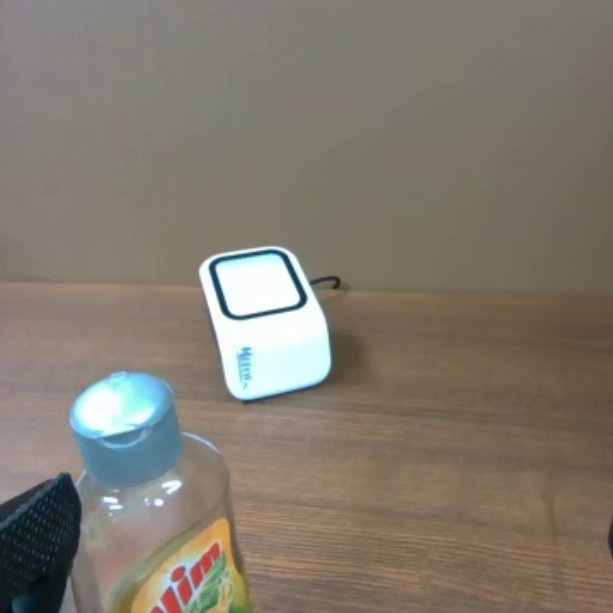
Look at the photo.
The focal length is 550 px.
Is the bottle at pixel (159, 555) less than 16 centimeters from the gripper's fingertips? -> Yes
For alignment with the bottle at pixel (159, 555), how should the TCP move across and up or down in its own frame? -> 6.1 centimeters left, then 7.8 centimeters down
